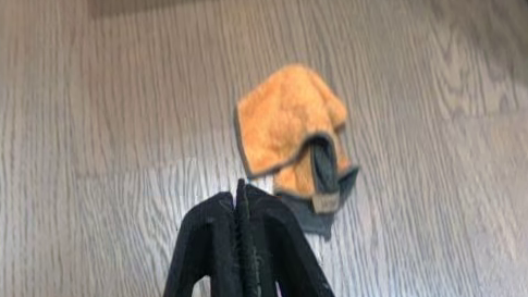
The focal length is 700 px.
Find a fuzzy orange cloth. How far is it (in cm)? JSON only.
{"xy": [291, 112], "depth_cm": 70.1}
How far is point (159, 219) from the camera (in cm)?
71.0
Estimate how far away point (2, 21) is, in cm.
78.8
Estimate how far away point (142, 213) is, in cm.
71.3
